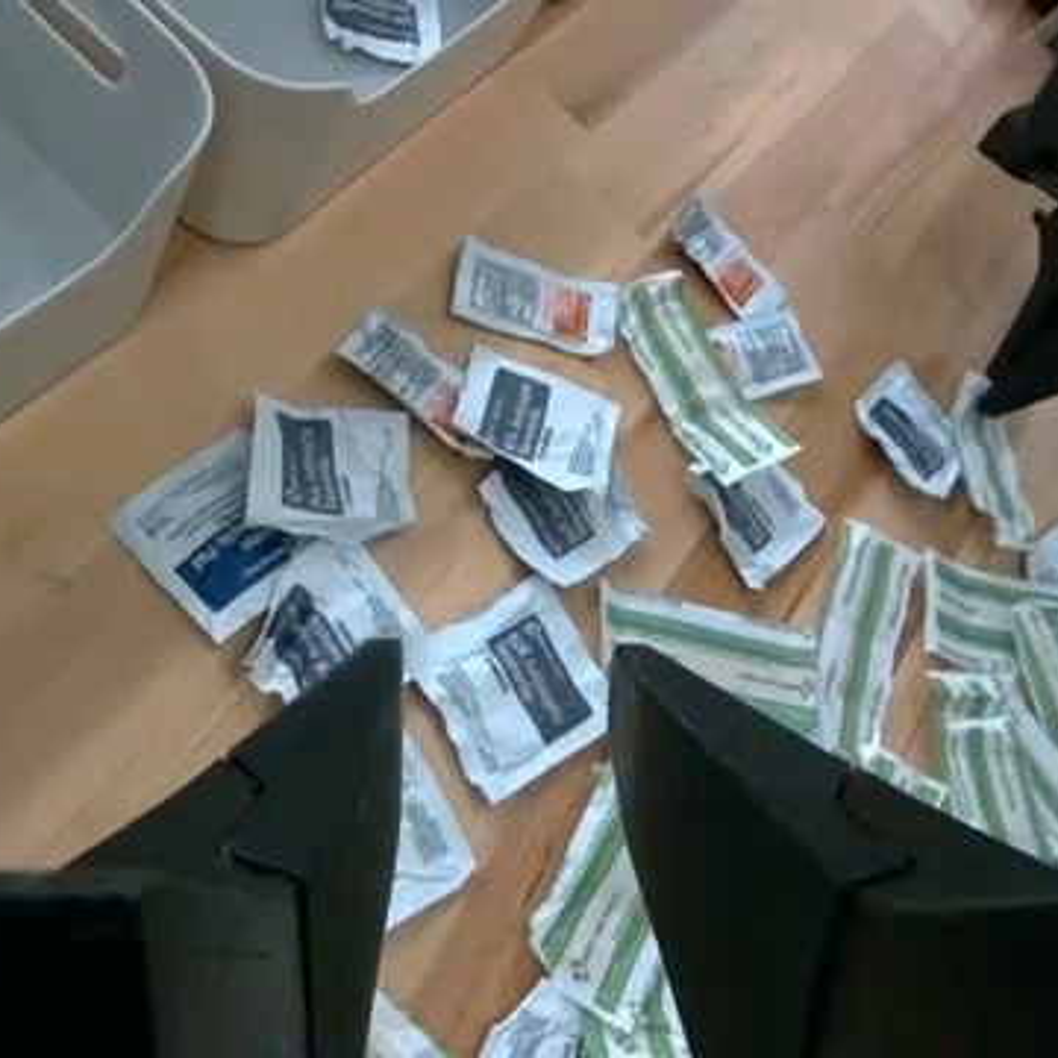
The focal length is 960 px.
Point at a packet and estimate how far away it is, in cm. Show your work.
Position in the image: (545, 307)
Edge pixels: (456, 275), (615, 329)
Size in pixels = √((615 - 456)² + (329 - 275)²) = 168 px
Actual size ≈ 6.3 cm
Distance = focal length · actual size / size in pixels = 960 · 6.3 / 168 = 36.0 cm
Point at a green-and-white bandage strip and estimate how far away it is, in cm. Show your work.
Position in the image: (733, 442)
Edge pixels: (630, 290), (755, 471)
Size in pixels = √((755 - 630)² + (471 - 290)²) = 220 px
Actual size ≈ 8.4 cm
Distance = focal length · actual size / size in pixels = 960 · 8.4 / 220 = 36.7 cm
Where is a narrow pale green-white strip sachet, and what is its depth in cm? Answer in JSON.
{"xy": [871, 583], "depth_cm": 35.3}
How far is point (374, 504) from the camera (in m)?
0.29
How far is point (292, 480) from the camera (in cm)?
28.2
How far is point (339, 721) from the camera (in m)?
0.08
